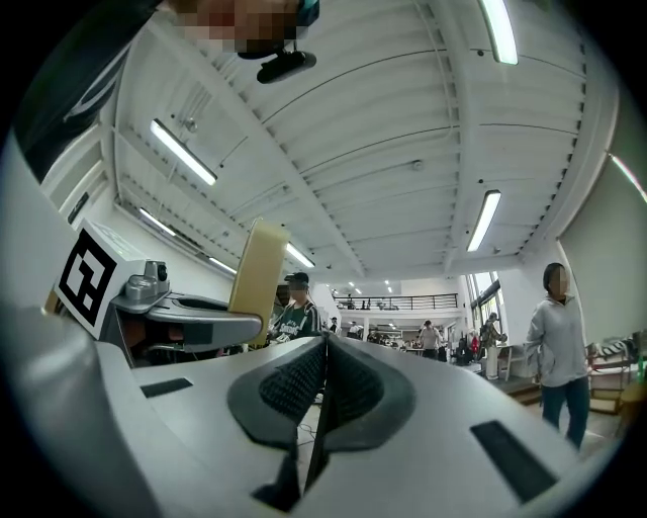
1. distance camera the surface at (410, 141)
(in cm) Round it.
134cm.
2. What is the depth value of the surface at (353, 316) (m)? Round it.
5.58m.
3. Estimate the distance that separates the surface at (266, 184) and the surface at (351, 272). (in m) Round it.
3.13m.
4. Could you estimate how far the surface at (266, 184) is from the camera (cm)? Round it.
222cm.
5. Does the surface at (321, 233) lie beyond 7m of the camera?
No.
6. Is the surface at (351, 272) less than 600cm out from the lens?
Yes.
